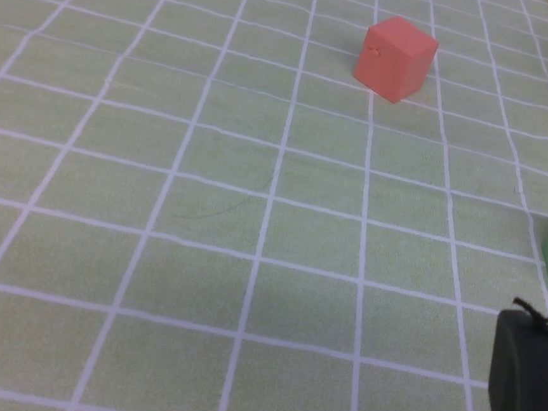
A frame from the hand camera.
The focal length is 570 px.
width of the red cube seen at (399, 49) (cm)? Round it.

5 centimeters

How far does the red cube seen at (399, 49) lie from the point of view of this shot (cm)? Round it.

35 centimeters

